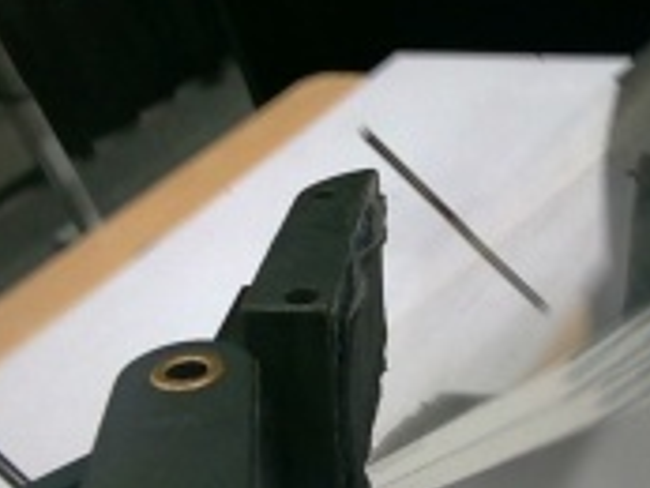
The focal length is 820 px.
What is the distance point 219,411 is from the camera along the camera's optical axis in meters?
0.074

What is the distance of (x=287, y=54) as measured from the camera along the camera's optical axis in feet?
5.043

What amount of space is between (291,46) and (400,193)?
1093mm

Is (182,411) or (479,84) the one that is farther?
(479,84)

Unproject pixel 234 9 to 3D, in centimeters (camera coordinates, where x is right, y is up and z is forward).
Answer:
(-15.6, 43.0, 156.6)

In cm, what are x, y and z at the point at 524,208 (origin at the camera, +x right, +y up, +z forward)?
(10.6, 1.9, 42.4)

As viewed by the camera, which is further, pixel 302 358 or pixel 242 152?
pixel 242 152

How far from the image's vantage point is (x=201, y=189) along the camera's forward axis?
60.7 centimetres

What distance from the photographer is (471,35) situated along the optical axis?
1.201 m

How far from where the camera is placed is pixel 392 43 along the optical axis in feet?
4.378

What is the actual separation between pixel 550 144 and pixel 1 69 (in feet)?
5.204

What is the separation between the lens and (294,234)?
0.328ft

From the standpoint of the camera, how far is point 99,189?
2452 mm

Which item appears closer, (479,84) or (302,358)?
(302,358)

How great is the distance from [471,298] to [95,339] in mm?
197

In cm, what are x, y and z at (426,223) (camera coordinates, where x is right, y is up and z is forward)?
(5.6, 1.1, 44.0)

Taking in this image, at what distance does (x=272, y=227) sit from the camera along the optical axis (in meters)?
0.487

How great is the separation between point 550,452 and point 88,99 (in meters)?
2.451

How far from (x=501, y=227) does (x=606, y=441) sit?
15.8cm

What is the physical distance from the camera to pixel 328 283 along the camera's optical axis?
0.286ft

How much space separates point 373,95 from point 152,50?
2.212 m
